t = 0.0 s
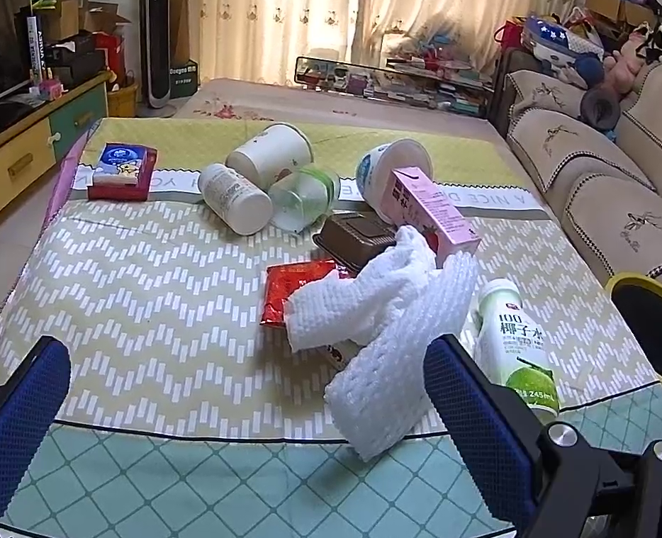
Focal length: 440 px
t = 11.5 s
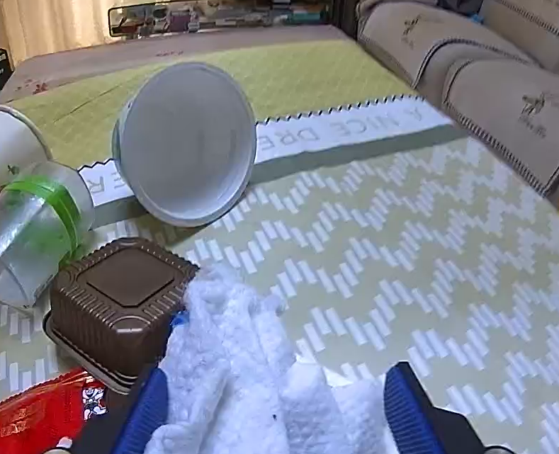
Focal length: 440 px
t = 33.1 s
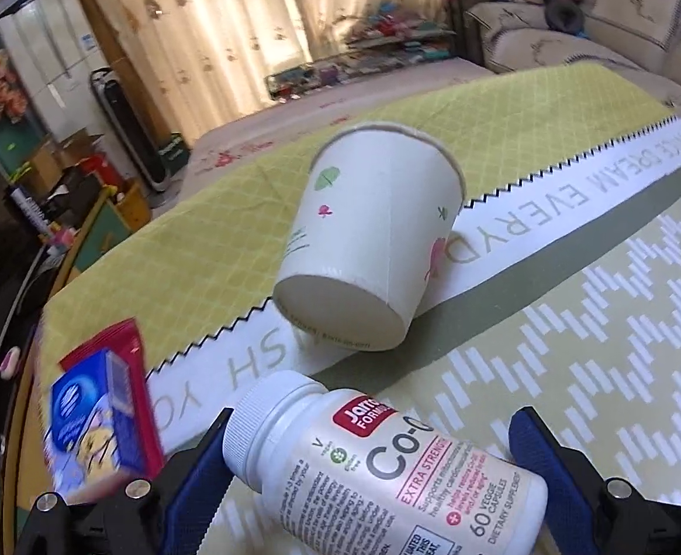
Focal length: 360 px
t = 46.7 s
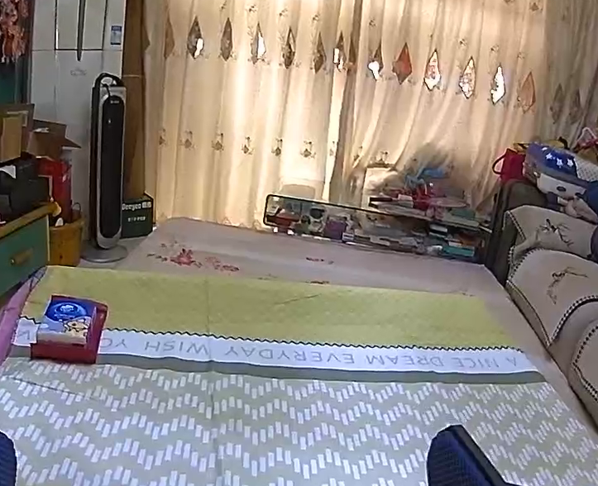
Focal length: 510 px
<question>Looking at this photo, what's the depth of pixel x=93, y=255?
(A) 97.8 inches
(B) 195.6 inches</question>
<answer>(A)</answer>
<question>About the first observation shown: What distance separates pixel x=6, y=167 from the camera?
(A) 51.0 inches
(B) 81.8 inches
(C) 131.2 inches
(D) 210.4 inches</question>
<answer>(A)</answer>
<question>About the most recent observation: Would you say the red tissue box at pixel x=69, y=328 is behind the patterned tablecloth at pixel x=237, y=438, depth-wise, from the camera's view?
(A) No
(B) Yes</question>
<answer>(B)</answer>
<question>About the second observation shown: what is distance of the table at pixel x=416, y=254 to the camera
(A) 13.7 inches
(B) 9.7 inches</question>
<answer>(B)</answer>
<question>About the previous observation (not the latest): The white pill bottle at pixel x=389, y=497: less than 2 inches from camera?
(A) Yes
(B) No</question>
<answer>(B)</answer>
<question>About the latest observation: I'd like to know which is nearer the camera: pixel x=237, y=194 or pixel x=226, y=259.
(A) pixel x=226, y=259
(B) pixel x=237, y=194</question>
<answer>(A)</answer>
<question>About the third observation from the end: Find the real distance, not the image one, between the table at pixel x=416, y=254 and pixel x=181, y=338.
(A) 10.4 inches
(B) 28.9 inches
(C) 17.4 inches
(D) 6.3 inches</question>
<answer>(D)</answer>
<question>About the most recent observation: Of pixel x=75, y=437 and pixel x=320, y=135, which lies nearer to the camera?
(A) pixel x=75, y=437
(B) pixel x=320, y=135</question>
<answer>(A)</answer>
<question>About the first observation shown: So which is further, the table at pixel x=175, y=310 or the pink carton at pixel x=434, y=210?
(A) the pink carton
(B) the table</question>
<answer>(A)</answer>
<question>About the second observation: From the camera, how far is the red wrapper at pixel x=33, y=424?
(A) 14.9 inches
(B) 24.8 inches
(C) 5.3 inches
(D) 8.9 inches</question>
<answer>(C)</answer>
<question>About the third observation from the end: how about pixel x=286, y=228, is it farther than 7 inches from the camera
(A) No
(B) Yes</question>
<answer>(B)</answer>
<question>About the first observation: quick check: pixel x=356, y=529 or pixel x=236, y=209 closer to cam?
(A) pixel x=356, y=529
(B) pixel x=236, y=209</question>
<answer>(A)</answer>
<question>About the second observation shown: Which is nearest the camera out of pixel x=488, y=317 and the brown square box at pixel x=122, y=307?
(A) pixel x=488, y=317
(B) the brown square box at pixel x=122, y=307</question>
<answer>(B)</answer>
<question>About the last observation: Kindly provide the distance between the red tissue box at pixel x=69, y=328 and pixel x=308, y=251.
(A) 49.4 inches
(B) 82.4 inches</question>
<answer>(B)</answer>
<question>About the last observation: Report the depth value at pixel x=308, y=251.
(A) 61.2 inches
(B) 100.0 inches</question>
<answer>(B)</answer>
